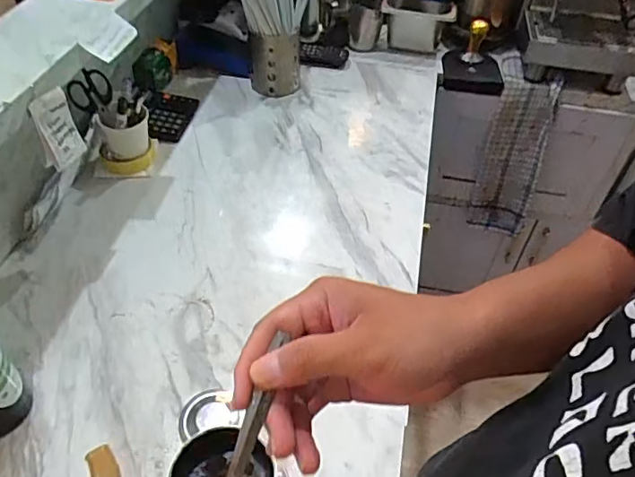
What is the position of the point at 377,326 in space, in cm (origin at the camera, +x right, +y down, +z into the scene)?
(3.1, 4.6, 27.9)

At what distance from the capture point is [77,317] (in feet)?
2.267

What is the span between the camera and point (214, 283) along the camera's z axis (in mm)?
734

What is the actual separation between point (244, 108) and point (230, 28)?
0.723ft

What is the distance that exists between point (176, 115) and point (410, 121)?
0.446m

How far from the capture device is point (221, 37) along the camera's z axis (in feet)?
3.804

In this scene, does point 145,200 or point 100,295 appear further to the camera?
point 145,200

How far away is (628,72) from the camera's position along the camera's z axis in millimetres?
1101

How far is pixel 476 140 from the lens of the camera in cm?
121.6

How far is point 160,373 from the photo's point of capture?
0.634 metres

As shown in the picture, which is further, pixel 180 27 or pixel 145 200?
pixel 180 27

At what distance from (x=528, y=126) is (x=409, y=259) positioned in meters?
0.577

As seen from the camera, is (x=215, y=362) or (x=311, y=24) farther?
(x=311, y=24)

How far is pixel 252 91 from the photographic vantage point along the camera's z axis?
109.8 cm

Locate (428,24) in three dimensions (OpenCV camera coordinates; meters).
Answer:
(0.245, -0.472, 1.179)

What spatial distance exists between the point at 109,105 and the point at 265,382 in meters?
0.709

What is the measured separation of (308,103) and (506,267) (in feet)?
2.500

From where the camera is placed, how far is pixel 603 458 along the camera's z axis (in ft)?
0.714

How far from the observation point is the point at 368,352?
0.898 ft

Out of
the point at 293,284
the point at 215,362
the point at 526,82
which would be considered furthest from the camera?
the point at 526,82

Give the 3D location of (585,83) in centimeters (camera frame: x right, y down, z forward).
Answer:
(55.5, -32.1, 110.7)

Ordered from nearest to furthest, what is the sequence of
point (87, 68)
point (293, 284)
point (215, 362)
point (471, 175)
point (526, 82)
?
point (215, 362) < point (293, 284) < point (87, 68) < point (526, 82) < point (471, 175)

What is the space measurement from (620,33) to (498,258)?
0.610m
